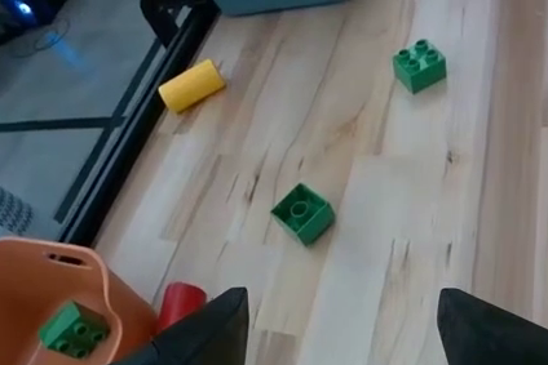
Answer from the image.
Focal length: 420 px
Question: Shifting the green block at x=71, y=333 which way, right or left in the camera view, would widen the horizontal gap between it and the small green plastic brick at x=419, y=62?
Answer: left

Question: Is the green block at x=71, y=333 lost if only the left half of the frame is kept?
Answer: no

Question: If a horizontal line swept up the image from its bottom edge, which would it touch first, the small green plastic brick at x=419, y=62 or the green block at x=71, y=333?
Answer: the green block

